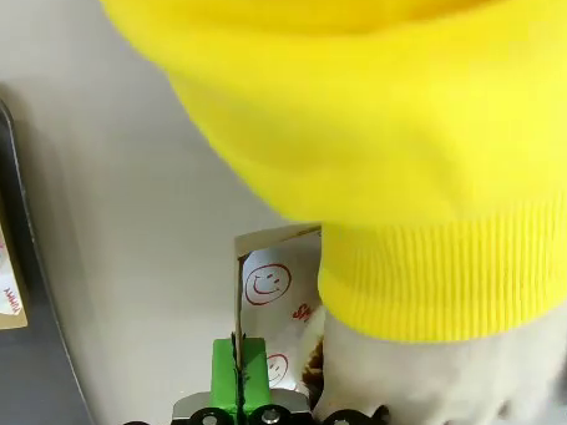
true distance point [190, 218] to point [120, 304] ... 3.6 in.
point [216, 262] observed depth ... 12.8 in.
camera range to point [120, 304] ... 13.0 in.
point [140, 279] distance from lens ... 12.8 in.
point [45, 405] camera depth ... 13.8 in.
